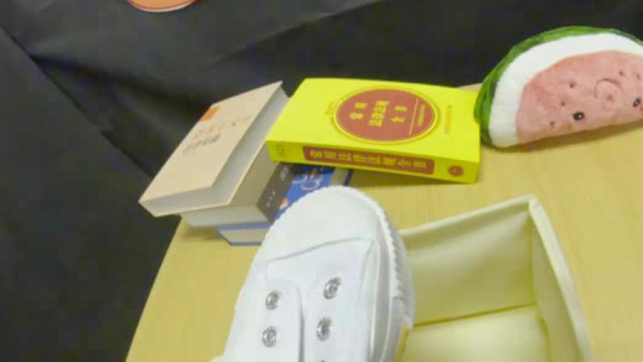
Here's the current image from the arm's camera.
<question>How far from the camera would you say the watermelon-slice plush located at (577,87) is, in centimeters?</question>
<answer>38.9 centimeters</answer>
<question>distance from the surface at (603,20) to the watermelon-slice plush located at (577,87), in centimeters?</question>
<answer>35.6 centimeters</answer>
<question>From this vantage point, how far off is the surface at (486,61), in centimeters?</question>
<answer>67.5 centimeters</answer>
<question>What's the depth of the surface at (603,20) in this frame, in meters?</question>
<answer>0.545 meters</answer>
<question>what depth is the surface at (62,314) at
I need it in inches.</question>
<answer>27.8 inches</answer>
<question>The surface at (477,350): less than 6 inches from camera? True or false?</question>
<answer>False</answer>
